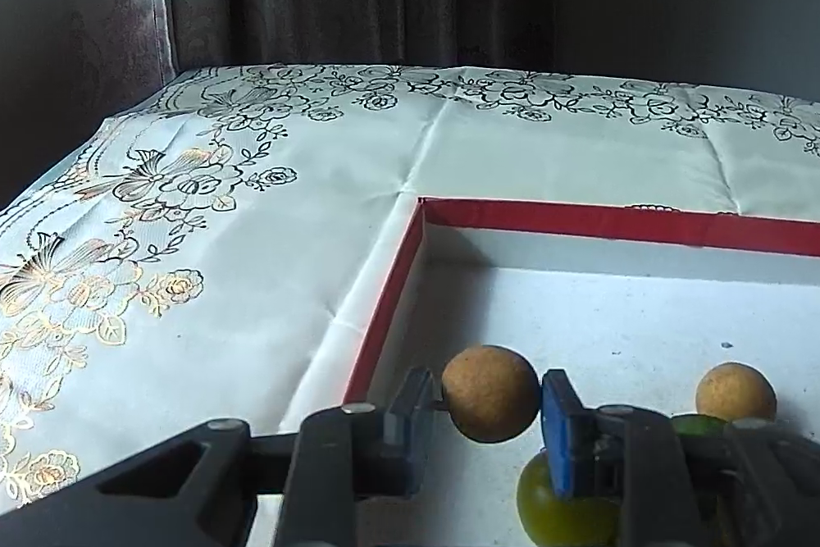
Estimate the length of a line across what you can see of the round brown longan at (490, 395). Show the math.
Actual size ~ 2.3 cm
Endpoints: (490, 345), (490, 444)
Apparent size = 444 - 345 = 99 px
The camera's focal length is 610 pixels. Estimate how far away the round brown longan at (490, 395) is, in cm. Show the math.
Distance from the camera = focal length * actual size / apparent size = 610 * 2.3 / 99 = 14.2 cm
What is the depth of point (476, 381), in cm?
13.6
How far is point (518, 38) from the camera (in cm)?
117.8
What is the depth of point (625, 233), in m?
0.277
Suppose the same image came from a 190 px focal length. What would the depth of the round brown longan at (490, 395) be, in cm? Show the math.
Distance from the camera = focal length * actual size / apparent size = 190 * 2.3 / 99 = 4.4 cm
